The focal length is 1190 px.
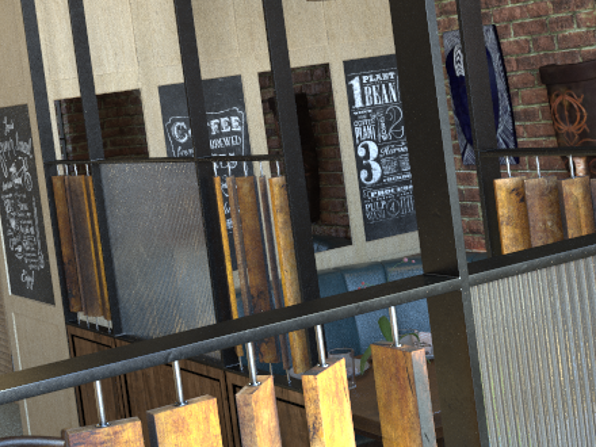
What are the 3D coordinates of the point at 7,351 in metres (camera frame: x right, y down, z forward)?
(-1.23, 0.55, 5.01)

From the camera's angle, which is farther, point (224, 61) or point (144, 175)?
point (224, 61)

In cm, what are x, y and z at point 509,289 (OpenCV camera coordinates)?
(20, 6, 117)

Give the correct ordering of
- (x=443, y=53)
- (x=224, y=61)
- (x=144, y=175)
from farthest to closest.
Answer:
(x=443, y=53), (x=224, y=61), (x=144, y=175)

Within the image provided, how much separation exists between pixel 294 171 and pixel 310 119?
6.55 feet

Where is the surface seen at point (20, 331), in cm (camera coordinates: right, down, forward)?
(-113, 44, 481)

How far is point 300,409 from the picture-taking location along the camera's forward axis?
3.12 meters

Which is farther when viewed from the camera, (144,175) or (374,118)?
(374,118)

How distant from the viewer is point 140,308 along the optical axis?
3865 millimetres

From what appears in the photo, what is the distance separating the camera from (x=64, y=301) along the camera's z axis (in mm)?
4345

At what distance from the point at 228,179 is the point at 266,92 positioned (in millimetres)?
1664

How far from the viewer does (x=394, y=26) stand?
1.13 m

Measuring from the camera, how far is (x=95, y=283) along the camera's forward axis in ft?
13.6

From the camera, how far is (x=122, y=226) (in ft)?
12.7

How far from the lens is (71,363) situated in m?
0.94

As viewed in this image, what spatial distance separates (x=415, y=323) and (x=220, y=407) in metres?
1.51

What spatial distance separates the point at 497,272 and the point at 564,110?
3.42 metres

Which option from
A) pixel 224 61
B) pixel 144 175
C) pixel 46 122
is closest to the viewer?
pixel 144 175

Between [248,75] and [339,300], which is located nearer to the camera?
[339,300]

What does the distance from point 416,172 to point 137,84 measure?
3.46 m

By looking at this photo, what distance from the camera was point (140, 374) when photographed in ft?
12.8

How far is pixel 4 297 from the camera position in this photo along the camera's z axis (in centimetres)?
489

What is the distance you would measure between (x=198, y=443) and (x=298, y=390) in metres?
2.12
